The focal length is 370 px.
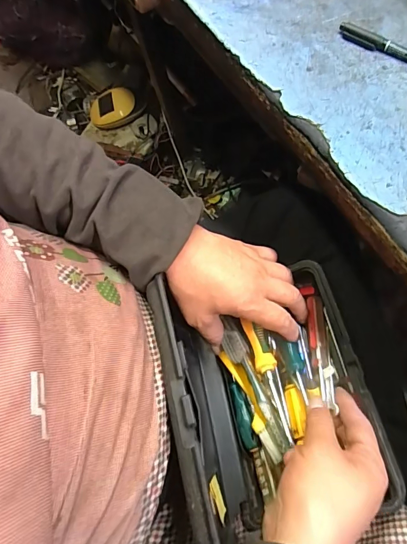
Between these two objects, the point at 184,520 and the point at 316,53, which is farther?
the point at 184,520

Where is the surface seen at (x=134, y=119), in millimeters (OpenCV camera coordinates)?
(-222, -503, 1189)

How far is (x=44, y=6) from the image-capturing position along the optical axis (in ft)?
4.274

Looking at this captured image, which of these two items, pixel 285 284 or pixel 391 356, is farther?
pixel 391 356

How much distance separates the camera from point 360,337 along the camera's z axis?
2.547ft

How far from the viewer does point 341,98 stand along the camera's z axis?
300mm

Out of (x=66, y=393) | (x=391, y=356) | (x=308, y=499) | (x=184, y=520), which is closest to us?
(x=66, y=393)

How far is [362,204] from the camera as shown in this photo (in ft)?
0.907

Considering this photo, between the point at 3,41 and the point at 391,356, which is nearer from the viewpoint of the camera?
the point at 391,356

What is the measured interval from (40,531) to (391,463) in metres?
0.291

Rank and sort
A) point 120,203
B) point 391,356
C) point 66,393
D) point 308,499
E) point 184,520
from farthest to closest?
point 391,356
point 184,520
point 120,203
point 308,499
point 66,393

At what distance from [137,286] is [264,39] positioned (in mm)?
270

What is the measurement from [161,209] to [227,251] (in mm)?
77

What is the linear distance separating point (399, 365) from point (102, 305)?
63.6 centimetres

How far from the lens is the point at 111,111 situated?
1.198 meters

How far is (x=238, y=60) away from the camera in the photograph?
335 millimetres

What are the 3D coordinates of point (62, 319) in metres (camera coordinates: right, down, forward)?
(-0.096, 0.029, 0.288)

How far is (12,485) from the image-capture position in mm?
212

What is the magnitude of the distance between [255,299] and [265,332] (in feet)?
0.243

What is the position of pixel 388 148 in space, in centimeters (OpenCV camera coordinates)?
(15.3, -10.2, 27.9)

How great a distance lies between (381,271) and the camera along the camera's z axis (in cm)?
72.5

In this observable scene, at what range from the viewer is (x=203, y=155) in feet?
4.097

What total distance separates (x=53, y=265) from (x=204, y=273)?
126 mm
